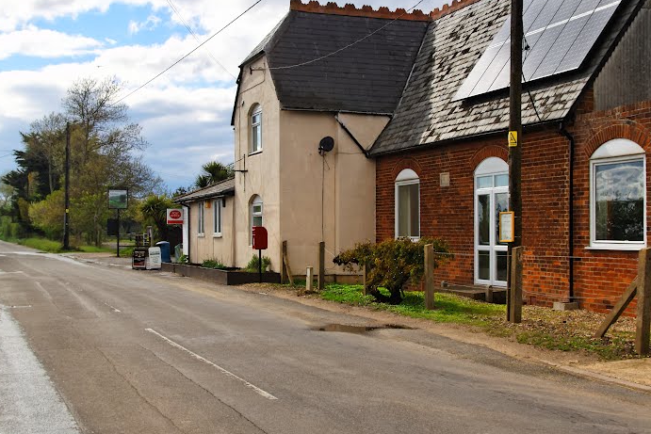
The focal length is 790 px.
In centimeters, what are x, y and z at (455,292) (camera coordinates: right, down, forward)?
(299, 173, 1828)

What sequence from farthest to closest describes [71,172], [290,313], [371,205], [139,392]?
[71,172] > [371,205] > [290,313] > [139,392]

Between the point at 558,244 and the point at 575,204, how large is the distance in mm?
907

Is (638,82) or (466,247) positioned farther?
(466,247)

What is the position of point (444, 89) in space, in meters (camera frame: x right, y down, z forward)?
(3.27, -3.50, 21.60)

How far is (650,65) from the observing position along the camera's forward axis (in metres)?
15.9

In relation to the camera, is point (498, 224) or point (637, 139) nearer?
point (637, 139)

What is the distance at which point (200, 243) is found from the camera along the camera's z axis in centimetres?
3480

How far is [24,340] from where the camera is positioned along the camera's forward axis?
41.6ft

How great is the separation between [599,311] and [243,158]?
15788mm

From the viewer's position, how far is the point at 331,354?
35.8ft

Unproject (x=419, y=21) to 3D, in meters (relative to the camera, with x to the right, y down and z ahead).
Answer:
(3.26, -6.77, 27.02)

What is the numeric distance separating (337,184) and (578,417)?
1702 centimetres

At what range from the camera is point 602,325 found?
11.4 metres

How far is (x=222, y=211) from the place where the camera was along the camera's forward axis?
101 feet

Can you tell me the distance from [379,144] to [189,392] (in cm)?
1594

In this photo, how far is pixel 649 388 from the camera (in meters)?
8.79

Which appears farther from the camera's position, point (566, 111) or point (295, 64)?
point (295, 64)

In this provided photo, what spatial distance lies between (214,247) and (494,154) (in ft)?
55.6

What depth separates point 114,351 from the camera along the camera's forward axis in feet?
37.0

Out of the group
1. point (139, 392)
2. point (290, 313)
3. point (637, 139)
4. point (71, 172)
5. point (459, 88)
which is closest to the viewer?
point (139, 392)

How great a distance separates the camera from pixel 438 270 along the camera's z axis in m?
20.2

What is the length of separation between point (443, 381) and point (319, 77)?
16918 mm
